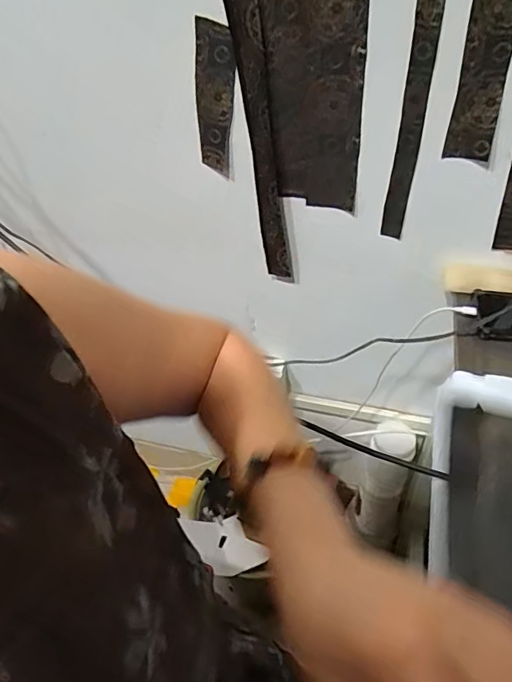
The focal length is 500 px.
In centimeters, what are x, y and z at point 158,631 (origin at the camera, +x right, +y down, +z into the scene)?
(-4.8, 14.4, 25.0)

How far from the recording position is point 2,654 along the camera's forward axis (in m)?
0.18

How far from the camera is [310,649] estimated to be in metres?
0.25

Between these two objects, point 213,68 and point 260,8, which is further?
point 213,68

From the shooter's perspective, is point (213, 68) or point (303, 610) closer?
point (303, 610)

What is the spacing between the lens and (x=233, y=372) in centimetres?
41.3

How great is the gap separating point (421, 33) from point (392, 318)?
1.176ft

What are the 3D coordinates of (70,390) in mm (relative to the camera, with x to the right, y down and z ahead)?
(-96, 25, 261)

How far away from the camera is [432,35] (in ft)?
1.65

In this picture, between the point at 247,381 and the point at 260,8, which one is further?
the point at 260,8

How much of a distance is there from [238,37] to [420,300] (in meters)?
0.40

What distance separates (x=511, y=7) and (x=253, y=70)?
263 millimetres

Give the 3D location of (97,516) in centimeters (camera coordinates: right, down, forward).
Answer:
(-7.7, 8.5, 24.4)

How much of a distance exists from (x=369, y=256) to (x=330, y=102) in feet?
0.70

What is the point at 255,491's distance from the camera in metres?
0.33

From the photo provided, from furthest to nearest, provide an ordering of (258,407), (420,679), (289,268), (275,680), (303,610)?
1. (289,268)
2. (275,680)
3. (258,407)
4. (303,610)
5. (420,679)

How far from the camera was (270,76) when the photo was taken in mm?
576

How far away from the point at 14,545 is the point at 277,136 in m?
0.55

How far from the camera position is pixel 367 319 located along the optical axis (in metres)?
0.75

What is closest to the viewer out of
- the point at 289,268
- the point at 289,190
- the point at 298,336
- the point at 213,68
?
the point at 213,68

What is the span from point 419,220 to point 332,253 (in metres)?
0.13

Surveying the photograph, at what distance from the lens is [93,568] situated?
23.3cm

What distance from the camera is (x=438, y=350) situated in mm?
783
